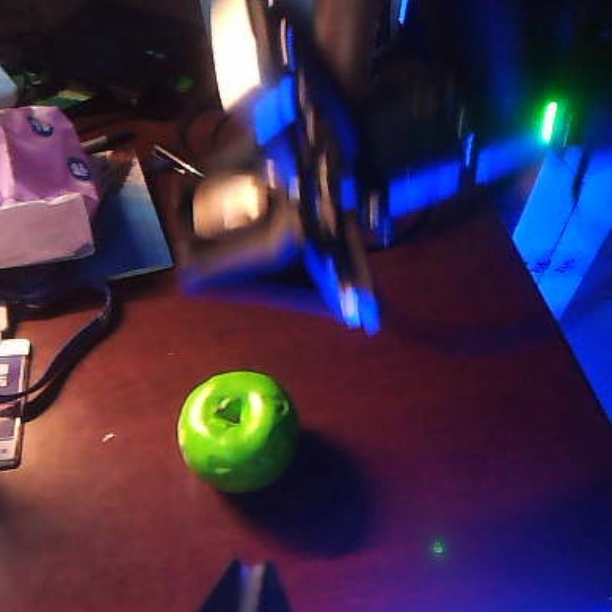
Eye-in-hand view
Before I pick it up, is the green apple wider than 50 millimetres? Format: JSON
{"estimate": true}

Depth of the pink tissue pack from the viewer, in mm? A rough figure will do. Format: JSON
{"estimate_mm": 553}

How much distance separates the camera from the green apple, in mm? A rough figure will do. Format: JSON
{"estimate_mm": 463}

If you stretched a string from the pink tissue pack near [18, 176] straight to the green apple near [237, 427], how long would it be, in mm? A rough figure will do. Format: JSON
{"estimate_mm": 268}

